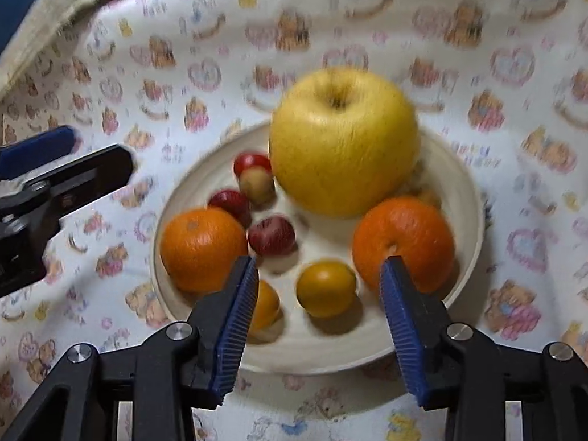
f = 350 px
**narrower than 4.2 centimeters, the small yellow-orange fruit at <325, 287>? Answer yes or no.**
yes

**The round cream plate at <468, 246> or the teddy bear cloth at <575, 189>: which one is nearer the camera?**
round cream plate

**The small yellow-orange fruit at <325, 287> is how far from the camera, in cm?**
15.1

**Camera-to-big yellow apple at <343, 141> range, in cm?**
16.8

